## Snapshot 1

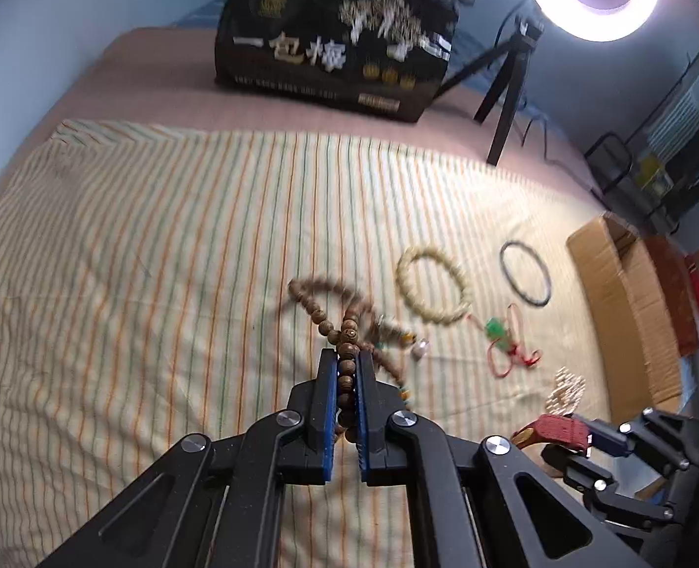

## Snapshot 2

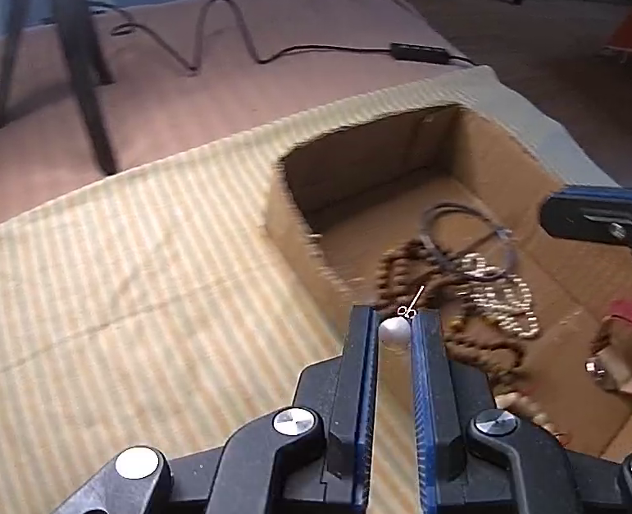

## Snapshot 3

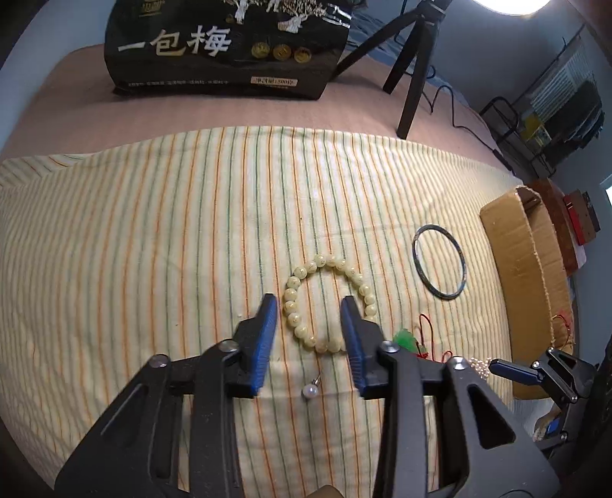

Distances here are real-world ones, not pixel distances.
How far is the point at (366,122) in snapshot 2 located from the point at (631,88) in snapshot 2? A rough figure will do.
59 inches.
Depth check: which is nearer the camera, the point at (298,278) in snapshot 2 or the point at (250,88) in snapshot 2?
The point at (298,278) in snapshot 2.
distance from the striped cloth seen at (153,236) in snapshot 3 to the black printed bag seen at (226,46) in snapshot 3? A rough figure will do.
7 inches.
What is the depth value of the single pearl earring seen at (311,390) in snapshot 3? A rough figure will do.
4 inches.
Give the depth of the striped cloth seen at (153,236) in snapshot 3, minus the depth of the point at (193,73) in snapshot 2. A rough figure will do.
-12 inches.
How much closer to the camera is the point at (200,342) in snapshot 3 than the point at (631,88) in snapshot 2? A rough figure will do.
48 inches.
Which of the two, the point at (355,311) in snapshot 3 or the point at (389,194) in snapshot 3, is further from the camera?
The point at (389,194) in snapshot 3.
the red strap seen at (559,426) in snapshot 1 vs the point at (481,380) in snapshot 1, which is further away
The point at (481,380) in snapshot 1.
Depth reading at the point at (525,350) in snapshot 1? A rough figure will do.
8 inches.
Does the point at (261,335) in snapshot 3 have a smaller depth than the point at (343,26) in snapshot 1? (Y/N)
Y.
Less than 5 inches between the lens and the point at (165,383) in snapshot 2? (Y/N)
N.
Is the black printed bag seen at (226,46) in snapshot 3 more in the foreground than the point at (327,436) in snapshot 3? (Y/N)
N.
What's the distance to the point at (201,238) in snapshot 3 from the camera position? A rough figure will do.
5 inches.
